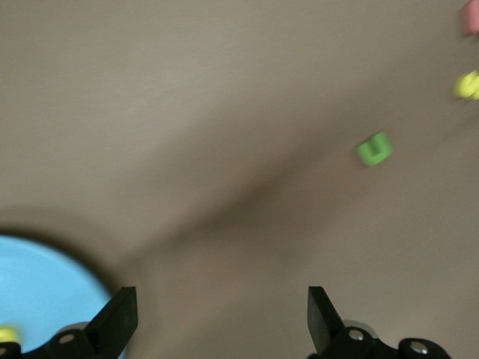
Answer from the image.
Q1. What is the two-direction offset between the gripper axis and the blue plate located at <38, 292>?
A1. 163 mm left, 38 mm down

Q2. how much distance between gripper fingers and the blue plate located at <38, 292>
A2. 185 mm

